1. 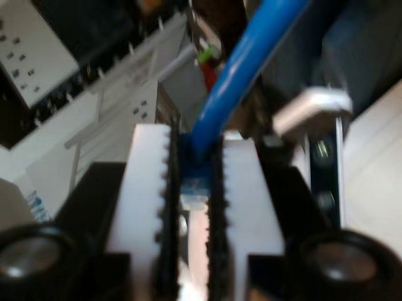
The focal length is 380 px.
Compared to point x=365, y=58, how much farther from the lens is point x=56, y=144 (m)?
around 2.06 m
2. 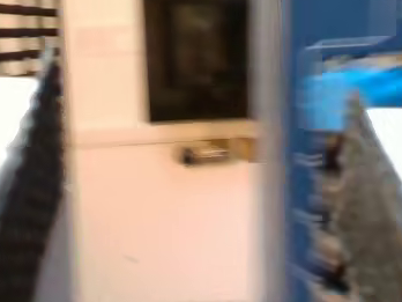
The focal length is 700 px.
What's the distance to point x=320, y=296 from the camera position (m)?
around 0.17 m
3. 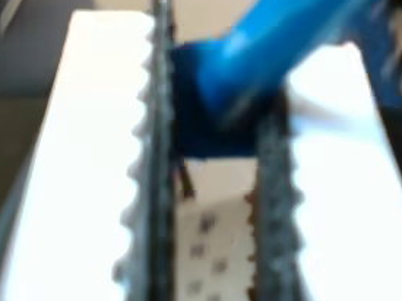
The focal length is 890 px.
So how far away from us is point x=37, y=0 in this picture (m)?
around 0.48 m
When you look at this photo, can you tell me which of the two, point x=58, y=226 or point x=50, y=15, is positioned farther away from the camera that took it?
point x=50, y=15
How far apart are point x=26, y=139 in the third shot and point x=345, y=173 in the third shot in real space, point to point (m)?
around 0.03 m
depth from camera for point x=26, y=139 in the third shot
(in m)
around 0.09 m
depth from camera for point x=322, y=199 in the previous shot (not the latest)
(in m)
around 0.16 m
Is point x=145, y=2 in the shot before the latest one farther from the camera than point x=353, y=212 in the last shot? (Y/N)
Y
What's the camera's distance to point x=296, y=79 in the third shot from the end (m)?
around 1.21 m
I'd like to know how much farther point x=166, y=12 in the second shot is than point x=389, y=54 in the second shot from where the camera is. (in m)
around 0.96 m
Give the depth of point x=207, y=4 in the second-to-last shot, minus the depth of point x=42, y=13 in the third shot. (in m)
0.61 m
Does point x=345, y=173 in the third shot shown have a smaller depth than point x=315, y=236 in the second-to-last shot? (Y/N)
Y
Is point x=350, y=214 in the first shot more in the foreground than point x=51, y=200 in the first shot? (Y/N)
Y
